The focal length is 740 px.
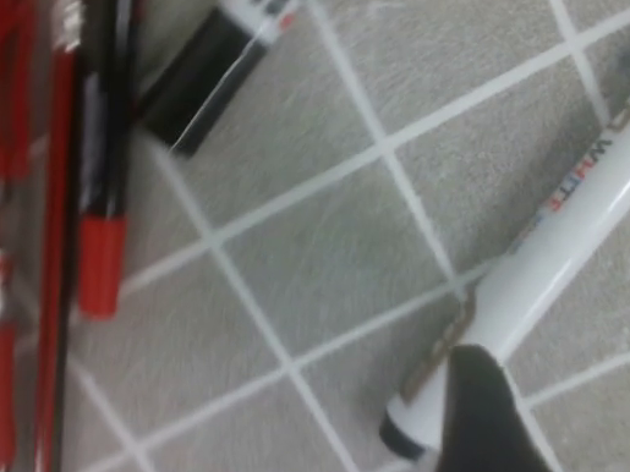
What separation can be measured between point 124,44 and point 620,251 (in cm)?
13.0

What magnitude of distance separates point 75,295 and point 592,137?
13.4 cm

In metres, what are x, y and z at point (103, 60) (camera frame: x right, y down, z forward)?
(-0.048, -0.040, 0.171)

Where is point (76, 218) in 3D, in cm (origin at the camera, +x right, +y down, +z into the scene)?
(-5.7, -0.4, 18.0)

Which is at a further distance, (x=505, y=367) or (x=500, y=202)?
(x=500, y=202)

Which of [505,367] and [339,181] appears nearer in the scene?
[505,367]

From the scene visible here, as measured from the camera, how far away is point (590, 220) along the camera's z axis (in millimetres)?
175

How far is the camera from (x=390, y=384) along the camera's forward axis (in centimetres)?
19.7

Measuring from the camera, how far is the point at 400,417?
18.5 centimetres

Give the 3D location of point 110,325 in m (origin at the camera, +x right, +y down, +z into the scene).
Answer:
(-0.054, 0.024, 0.196)

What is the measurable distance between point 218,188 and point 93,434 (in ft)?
0.256

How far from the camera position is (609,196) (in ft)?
0.572

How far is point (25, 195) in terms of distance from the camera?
0.605ft

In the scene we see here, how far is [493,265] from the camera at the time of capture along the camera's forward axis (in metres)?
0.183

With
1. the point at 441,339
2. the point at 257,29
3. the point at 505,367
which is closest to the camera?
the point at 505,367

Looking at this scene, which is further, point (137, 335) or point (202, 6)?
point (137, 335)

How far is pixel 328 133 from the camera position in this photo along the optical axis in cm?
18.1

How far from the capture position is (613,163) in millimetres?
172

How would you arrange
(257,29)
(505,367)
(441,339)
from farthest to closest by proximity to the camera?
1. (441,339)
2. (257,29)
3. (505,367)

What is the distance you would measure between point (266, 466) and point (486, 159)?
0.103 metres

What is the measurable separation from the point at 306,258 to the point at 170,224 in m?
0.035

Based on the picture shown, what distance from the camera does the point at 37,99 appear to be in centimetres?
17.9
